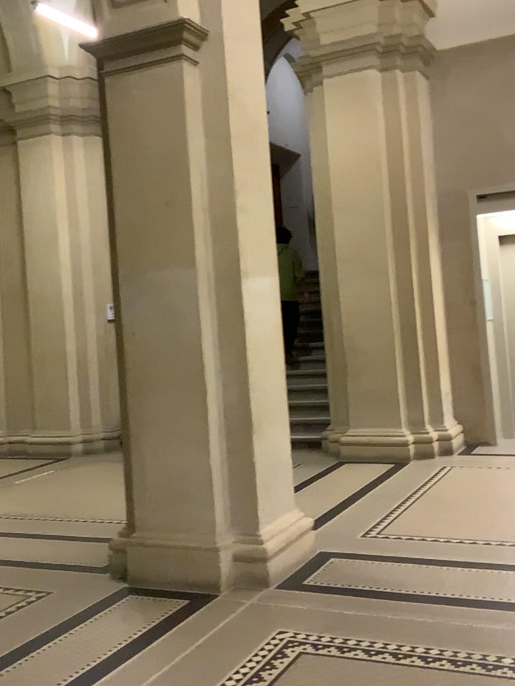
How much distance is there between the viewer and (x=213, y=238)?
471cm

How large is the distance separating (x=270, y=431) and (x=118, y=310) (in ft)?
3.79

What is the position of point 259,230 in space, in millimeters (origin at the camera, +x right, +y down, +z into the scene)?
(11, -694, 4945)

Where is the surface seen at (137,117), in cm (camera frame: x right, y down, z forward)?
(-70, -131, 459)

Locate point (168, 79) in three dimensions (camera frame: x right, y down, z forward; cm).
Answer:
(-52, -153, 458)

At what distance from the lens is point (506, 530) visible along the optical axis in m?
5.03

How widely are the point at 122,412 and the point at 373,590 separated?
1.70 m

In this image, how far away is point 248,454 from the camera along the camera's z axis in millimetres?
4803

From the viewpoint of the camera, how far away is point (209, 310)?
470 cm

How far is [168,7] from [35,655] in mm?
3458

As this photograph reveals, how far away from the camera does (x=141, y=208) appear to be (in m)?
4.61

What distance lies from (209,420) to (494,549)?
1.80m

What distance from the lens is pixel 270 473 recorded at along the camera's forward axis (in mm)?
4855

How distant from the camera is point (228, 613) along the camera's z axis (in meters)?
4.15

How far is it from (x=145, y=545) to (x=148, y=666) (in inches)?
46.1

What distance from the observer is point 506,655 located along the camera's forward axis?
347 centimetres

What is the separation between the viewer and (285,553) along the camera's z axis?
194 inches
